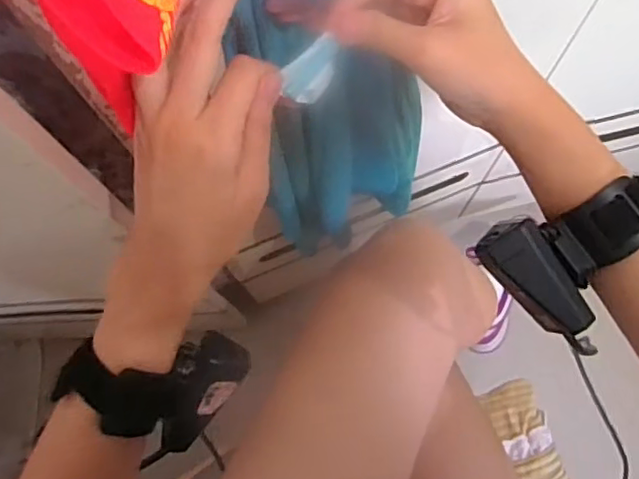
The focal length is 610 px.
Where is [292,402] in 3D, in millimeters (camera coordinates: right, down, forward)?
(-22, 133, 507)

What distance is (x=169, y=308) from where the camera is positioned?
31.6 centimetres

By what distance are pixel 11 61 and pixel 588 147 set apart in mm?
328

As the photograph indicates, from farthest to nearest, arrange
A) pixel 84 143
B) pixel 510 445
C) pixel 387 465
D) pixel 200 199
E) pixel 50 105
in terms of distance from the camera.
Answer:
pixel 510 445 → pixel 387 465 → pixel 84 143 → pixel 50 105 → pixel 200 199

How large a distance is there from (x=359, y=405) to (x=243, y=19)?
31.4cm

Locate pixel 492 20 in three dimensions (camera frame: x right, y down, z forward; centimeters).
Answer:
(9.0, -11.4, 30.7)

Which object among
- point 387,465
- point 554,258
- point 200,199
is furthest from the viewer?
point 387,465

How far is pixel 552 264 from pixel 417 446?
25.6cm

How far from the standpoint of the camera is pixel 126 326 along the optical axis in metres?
0.317

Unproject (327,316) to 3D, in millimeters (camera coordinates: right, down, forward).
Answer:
(7, 63, 505)

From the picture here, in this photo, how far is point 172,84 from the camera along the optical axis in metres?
0.284

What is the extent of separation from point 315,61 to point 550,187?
0.144 metres

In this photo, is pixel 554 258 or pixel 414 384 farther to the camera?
pixel 414 384

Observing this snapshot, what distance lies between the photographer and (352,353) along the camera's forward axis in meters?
0.497

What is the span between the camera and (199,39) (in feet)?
0.917

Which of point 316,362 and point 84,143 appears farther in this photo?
point 316,362

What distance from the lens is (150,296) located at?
313mm

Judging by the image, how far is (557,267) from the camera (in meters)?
0.327

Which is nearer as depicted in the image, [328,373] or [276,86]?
[276,86]

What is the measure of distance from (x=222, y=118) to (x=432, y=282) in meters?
0.271

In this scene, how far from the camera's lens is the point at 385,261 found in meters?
0.501

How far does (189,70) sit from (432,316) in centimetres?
30.6

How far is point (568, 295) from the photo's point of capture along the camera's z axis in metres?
0.328
